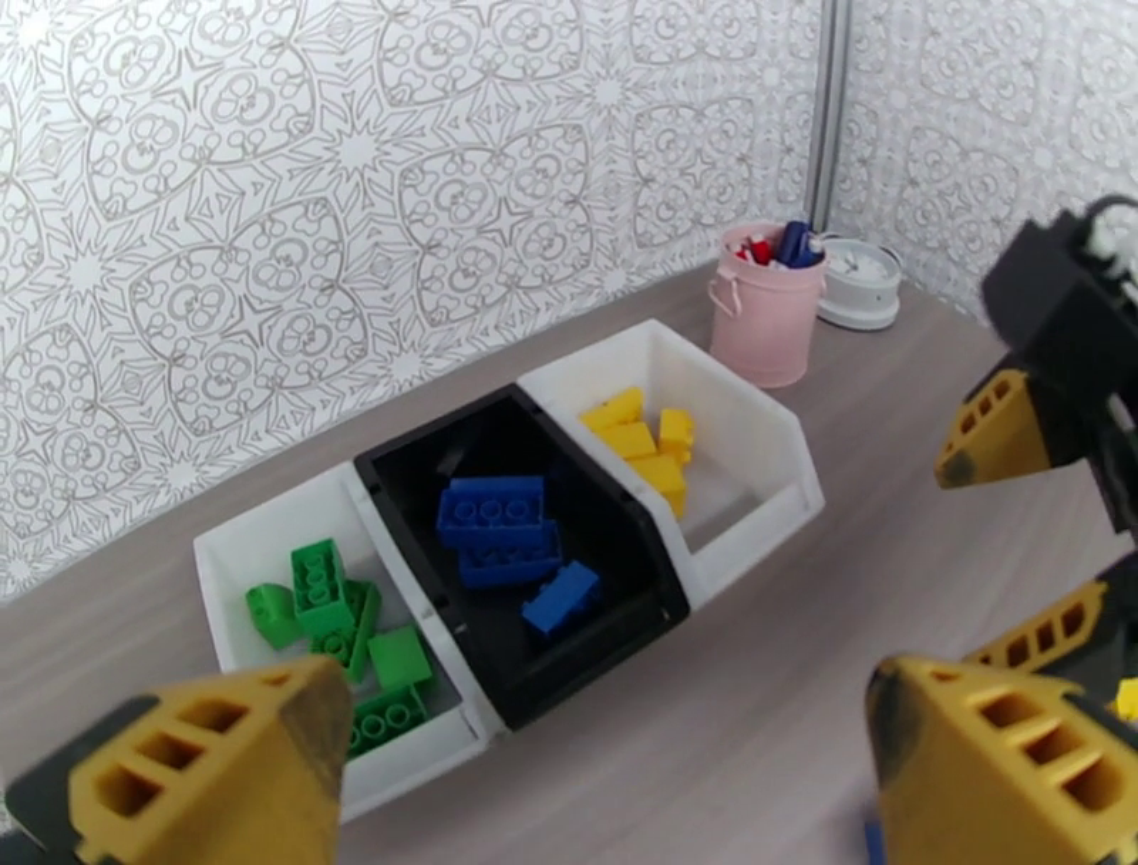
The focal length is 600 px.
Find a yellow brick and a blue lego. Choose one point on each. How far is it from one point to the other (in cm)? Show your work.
Yellow brick: pixel (637, 434), depth ≈ 41.7 cm
Blue lego: pixel (575, 589), depth ≈ 32.6 cm
Difference across the image ≈ 9.4 cm
Depth difference = 41.7 − 32.6 = 9.1 cm
Straight-line distance = √(difference across the image² + depth difference²) = √(9.4² + 9.1²) = 13.1 cm
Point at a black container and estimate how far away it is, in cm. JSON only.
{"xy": [500, 434], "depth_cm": 39.4}
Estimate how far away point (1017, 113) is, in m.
0.48
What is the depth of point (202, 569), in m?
0.28
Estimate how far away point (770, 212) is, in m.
0.74
